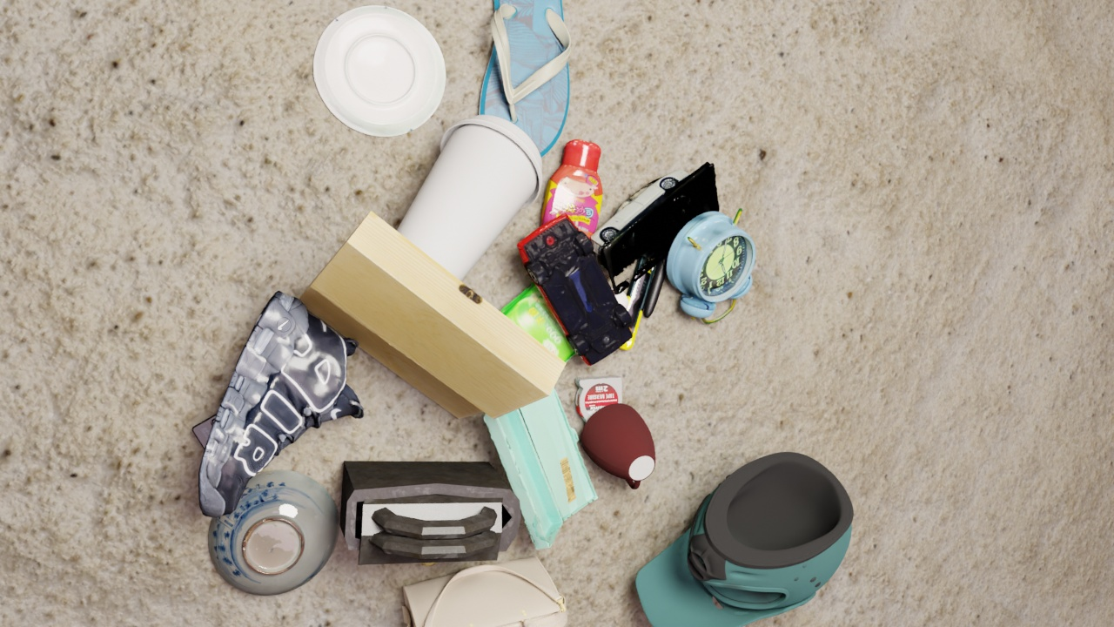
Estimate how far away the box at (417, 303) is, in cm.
87.3
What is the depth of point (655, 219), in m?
0.999
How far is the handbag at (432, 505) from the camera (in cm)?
90.8
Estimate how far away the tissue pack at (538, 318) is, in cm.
102.7
